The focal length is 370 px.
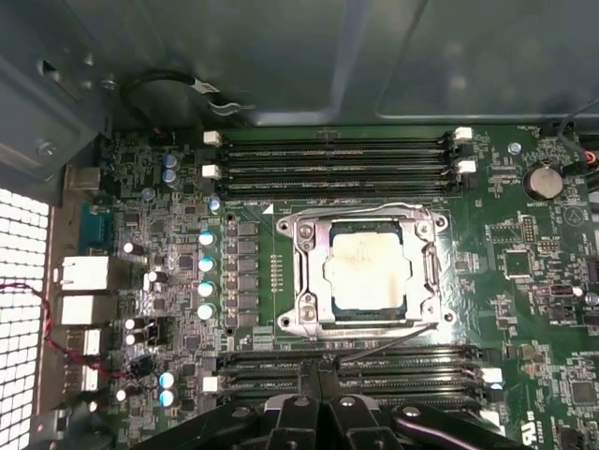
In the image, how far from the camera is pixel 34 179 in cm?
17.1

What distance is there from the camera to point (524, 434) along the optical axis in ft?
0.68

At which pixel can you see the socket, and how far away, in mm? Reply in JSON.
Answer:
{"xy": [304, 272], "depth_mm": 216}

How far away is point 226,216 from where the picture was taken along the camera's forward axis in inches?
8.83

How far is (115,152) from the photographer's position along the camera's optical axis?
0.23 metres

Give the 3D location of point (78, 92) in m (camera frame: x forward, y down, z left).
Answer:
(0.162, -0.061, 0.097)

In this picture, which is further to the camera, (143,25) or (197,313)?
(197,313)

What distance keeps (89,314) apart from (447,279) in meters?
0.20

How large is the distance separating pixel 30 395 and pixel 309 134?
0.20 m

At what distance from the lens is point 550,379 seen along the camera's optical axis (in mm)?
212

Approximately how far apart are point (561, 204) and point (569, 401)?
11.6 centimetres

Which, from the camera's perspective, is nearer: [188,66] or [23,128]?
[23,128]

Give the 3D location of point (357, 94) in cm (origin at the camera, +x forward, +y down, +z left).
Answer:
(20.3, -7.5, -3.2)

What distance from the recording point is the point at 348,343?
0.21 meters

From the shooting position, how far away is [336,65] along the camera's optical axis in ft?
0.58

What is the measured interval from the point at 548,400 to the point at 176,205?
0.806 ft

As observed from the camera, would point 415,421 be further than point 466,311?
No

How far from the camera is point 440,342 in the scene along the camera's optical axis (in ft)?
0.70
